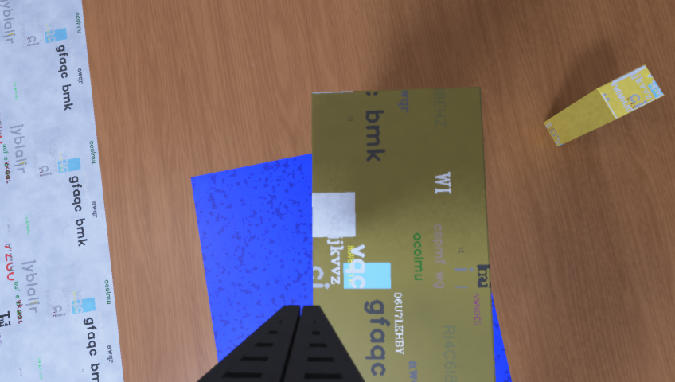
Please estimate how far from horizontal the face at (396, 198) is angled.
0°
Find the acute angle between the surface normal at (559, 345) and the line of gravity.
0°
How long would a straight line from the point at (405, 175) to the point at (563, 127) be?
241 mm
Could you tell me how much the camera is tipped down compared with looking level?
83°
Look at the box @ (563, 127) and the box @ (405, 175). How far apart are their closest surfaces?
117 mm
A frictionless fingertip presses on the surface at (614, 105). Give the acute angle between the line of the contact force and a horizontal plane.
89°
